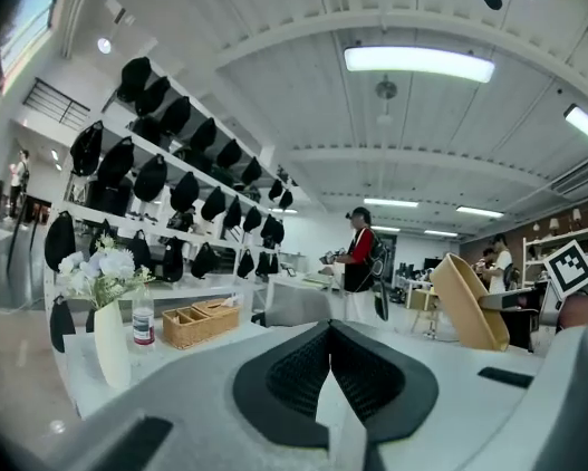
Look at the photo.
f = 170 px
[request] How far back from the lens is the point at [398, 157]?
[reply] ~2.1 m.
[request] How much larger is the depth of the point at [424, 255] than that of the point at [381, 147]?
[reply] ~2.0 m.
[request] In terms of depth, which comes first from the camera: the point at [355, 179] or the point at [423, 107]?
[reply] The point at [423, 107].
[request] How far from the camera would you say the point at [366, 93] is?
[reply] ~1.4 m.
